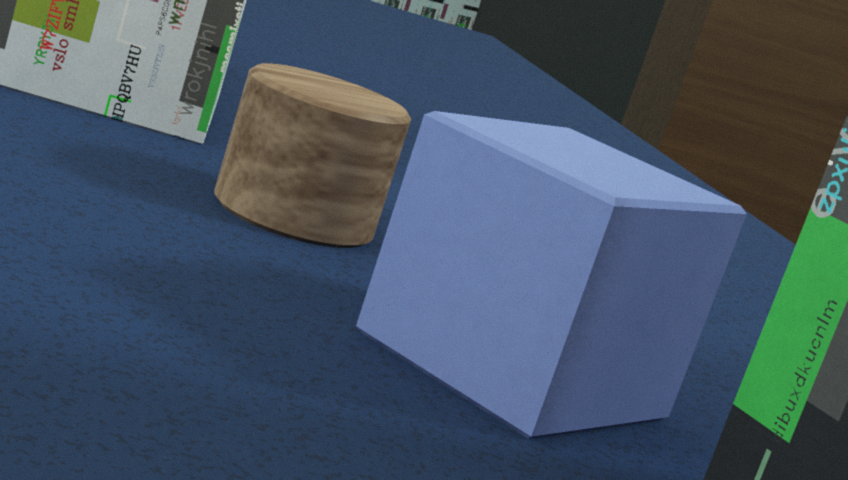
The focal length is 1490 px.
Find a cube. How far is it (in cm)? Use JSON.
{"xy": [546, 274], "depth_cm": 28.3}
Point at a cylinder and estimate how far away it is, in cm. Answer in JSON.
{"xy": [311, 156], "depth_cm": 36.1}
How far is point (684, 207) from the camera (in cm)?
29.2
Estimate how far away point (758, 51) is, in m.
2.39
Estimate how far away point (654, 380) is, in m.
0.31
